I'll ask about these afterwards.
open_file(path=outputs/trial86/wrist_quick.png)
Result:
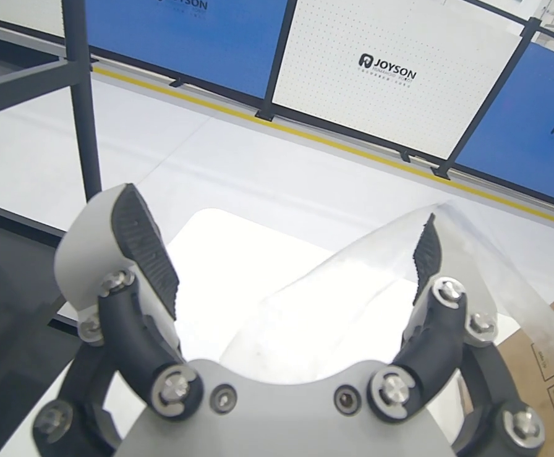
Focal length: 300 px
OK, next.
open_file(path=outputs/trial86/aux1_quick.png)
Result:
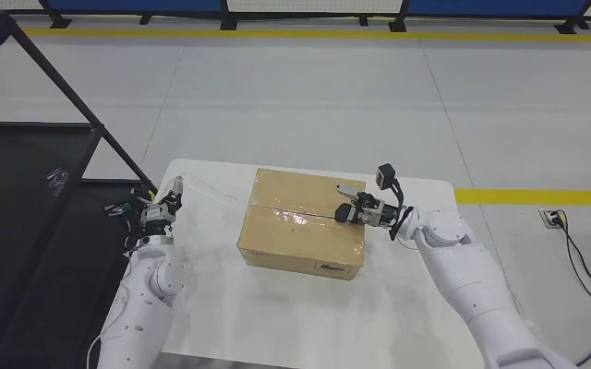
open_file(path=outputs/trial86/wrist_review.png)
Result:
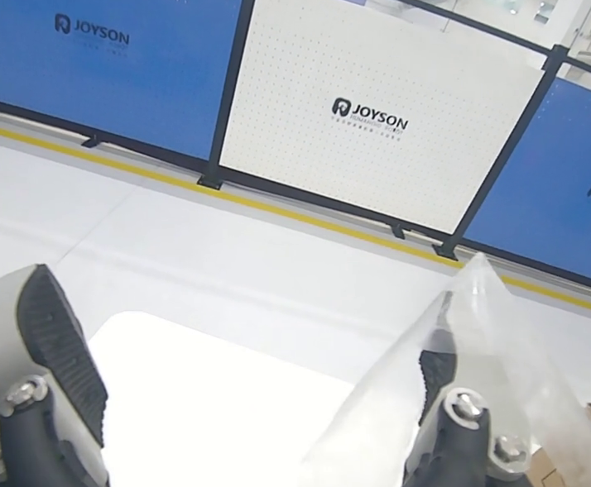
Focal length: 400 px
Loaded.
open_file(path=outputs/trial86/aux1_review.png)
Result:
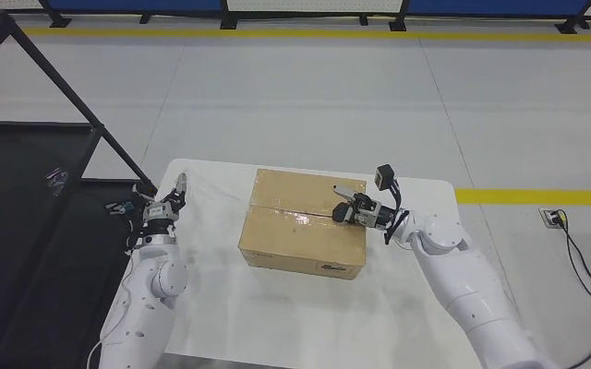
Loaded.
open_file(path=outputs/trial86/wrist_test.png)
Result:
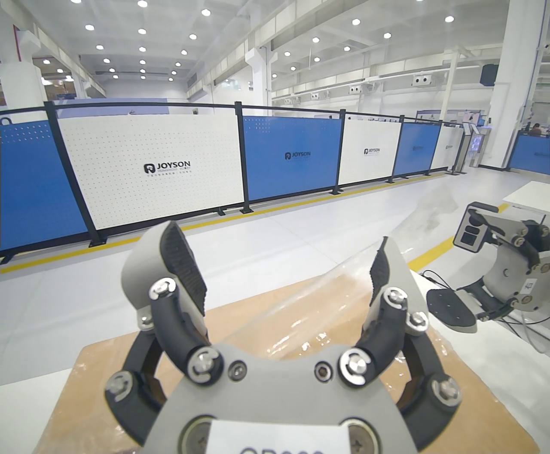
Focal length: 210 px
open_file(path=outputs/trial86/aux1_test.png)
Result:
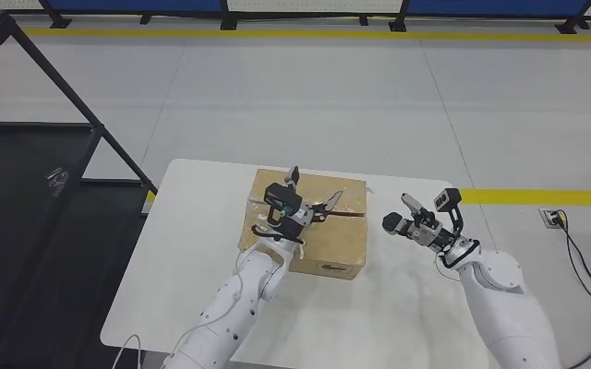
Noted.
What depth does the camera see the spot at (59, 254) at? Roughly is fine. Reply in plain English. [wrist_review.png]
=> The spot at (59, 254) appears at a camera distance of 1.4 m.
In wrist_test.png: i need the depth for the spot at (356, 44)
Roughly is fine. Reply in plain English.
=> The depth at the spot at (356, 44) is 7.6 m.
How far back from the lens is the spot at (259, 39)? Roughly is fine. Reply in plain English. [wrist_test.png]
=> The z-distance from the camera to the spot at (259, 39) is 7.7 m.
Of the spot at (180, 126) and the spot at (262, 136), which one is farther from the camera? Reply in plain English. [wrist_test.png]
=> Ranking the spot at (262, 136) and the spot at (180, 126) by depth, the farther comes out as the spot at (262, 136).
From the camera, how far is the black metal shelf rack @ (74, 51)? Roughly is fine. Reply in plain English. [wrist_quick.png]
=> The distance from the camera to the black metal shelf rack @ (74, 51) is 0.3 m.
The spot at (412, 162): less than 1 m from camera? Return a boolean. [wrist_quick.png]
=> false
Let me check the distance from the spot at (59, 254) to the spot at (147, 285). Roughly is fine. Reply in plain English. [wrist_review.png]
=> The segment joining the spot at (59, 254) and the spot at (147, 285) has a length of 0.4 m.
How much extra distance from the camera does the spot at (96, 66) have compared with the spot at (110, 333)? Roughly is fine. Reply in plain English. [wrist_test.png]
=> The depth gap between the spot at (110, 333) and the farther spot at (96, 66) is 6.5 m.
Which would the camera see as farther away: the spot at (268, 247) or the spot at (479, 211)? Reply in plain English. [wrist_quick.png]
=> Of the spot at (268, 247) and the spot at (479, 211), the camera is farther from the spot at (479, 211).
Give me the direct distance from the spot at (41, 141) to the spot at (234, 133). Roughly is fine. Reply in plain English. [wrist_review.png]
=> The direct distance between the spot at (41, 141) and the spot at (234, 133) works out to 1.1 m.
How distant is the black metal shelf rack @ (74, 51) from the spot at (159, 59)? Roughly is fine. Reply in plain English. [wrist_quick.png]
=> From the spot at (159, 59) to the black metal shelf rack @ (74, 51) it is 2.1 m.
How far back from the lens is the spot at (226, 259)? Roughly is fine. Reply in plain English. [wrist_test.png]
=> The camera is separated from the spot at (226, 259) by 1.6 m.
